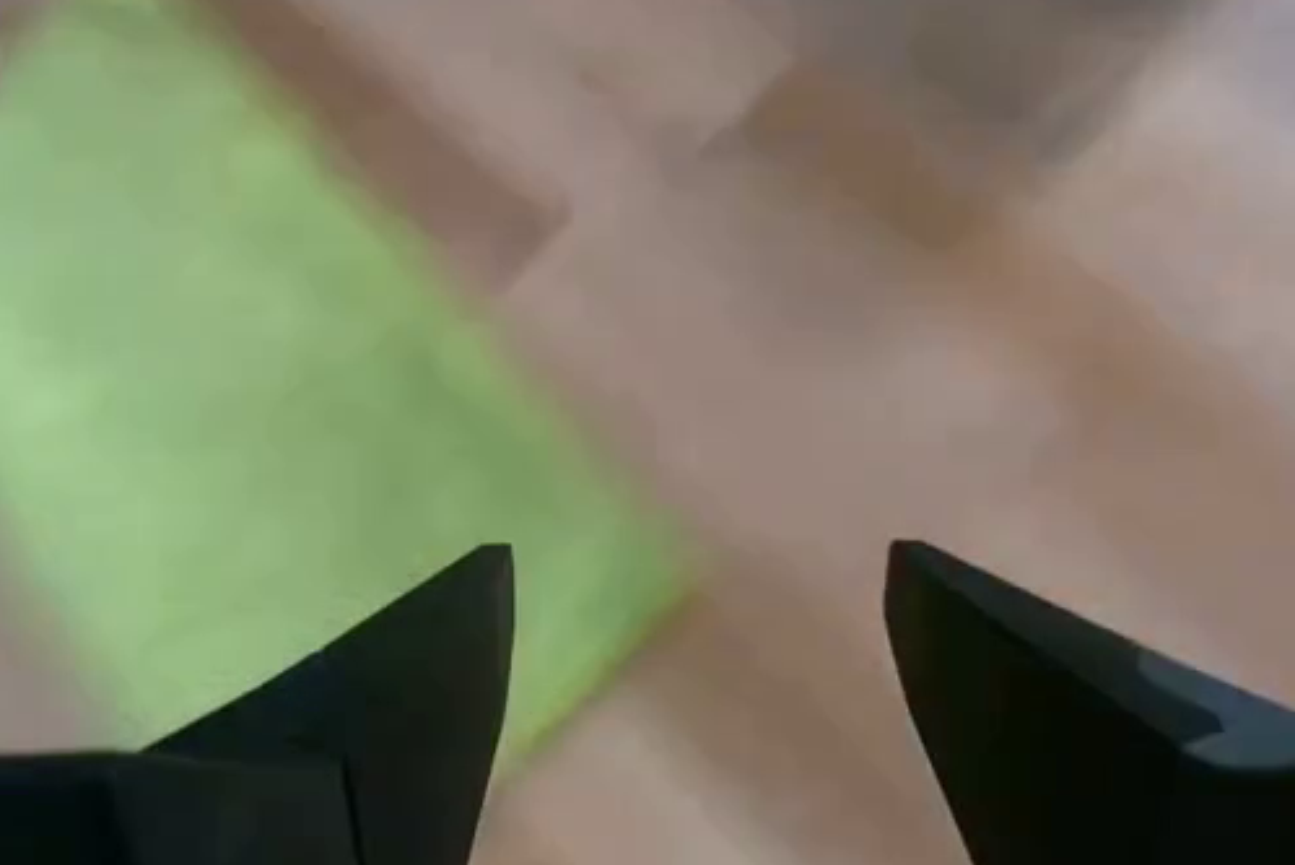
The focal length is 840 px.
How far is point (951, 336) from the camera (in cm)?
21.3
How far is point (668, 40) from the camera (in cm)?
24.3
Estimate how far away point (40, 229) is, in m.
0.279
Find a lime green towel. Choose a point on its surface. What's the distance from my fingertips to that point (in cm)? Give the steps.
Where the fingertips would meet: pixel (709, 576), depth ≈ 10.9 cm
Lime green towel: pixel (232, 429), depth ≈ 25.1 cm
Ahead = object depth - fingertip depth = 25.1 - 10.9 = 14.2 cm
Right of the fingertips ≈ -12.9 cm
Down from the fingertips ≈ -1.9 cm
Distance = √(ahead² + right² + down²) = √(14.2² + (-12.9)² + (-1.9)²) = 19.3 cm
